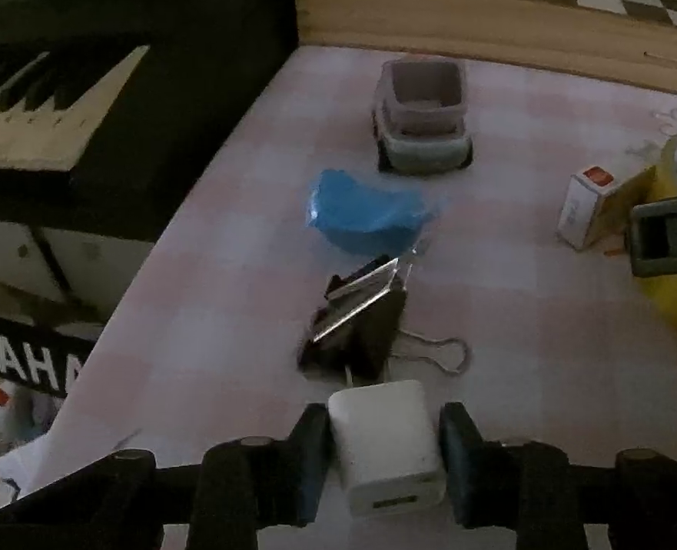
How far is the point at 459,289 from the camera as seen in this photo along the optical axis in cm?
20.7

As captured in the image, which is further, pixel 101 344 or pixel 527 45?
pixel 527 45

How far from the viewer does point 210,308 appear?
208 mm

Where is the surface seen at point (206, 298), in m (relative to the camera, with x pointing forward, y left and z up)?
(0.212, 0.050, -0.009)

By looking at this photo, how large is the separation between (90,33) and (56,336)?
1.520ft

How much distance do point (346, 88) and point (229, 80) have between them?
2.60 inches

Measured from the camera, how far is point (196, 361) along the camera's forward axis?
0.633ft

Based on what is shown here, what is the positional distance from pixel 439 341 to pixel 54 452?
0.137 metres

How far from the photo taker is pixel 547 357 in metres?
0.184

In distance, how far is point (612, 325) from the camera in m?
0.191

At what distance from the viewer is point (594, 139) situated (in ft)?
0.886

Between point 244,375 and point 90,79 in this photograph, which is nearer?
point 244,375

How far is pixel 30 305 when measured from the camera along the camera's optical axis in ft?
3.533

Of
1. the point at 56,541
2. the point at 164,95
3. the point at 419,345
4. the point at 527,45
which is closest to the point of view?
the point at 56,541

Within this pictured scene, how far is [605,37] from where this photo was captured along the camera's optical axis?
29.6cm

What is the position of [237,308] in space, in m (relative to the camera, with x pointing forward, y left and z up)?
(0.207, 0.037, -0.012)

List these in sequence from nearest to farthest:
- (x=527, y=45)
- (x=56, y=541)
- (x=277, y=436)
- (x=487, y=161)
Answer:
(x=56, y=541), (x=277, y=436), (x=487, y=161), (x=527, y=45)

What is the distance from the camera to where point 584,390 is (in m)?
0.174

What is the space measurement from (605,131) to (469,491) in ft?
0.791

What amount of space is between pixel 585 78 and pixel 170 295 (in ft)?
0.883

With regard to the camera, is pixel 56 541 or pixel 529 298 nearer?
pixel 56 541

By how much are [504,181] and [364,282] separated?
0.103 m

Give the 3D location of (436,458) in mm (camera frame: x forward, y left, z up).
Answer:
(129, -23, -43)
